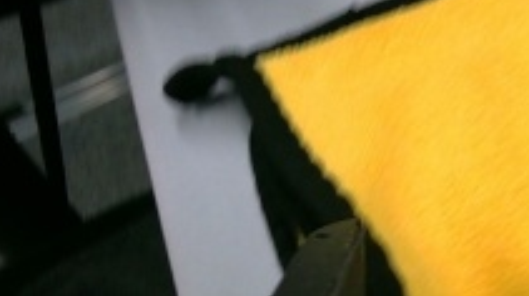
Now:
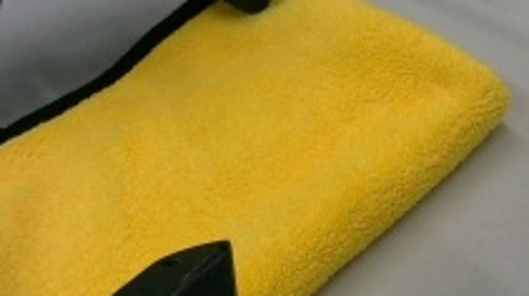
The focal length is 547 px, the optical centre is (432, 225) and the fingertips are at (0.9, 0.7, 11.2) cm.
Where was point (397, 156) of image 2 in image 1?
out of view
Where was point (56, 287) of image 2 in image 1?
[437, 221]
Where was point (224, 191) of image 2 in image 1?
out of view
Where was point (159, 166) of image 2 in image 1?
out of view
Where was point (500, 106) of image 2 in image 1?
out of view
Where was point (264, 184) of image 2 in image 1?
out of view
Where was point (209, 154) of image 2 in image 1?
out of view
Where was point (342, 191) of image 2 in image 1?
out of view
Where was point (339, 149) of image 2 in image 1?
out of view
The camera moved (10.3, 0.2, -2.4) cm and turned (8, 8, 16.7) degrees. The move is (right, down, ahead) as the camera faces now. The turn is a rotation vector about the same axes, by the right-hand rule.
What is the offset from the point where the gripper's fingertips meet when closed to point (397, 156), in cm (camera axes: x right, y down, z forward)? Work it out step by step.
Same point in image 1: out of view, so can't triangulate
Depth by eye ≈ 17.5 cm
Right of the camera = (x − centre x) × depth ÷ focal length = (397 − 432) × 17.5 ÷ 547 = -1.1 cm
Down from the camera = (y − centre y) × depth ÷ focal length = (156 − 225) × 17.5 ÷ 547 = -2.2 cm
Offset = (right, down, depth) − fingertips = (-1.1, -2.2, 17.5) − (0.9, 0.7, 11.2) = (-2.0, -2.9, 6.3) cm
Would closing now pinch that exact spot? no
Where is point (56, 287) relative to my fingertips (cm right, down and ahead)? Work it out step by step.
Same point in image 1: (437, 221)
Lens distortion: small
With the camera's turn undone = (437, 221) rotated by (-8, -8, -16.7) degrees = (371, 307)
Shift in x = 371 − 56 = 315 px
Pixels from centre = 371 − 432 = -61 px
Depth = (focal length × move right − pixels from centre × move ahead) ÷ shift = (547 × 10.3 − (-61) × (-2.4)) ÷ 315 = (5634.1 − 146.4) ÷ 315 = 5487.7 ÷ 315 = 17.4 cm
Right of the camera = (x − centre x) × depth ÷ focal length = (56 − 432) × 17.4 ÷ 547 = -12.0 cm
Down from the camera = (y − centre y) × depth ÷ focal length = (287 − 225) × 17.4 ÷ 547 = 2.0 cm
Offset = (right, down, depth) − fingertips = (-12.0, 2.0, 17.4) − (0.9, 0.7, 11.2) = (-12.9, 1.3, 6.2) cm
Would closing now pinch that exact spot? no
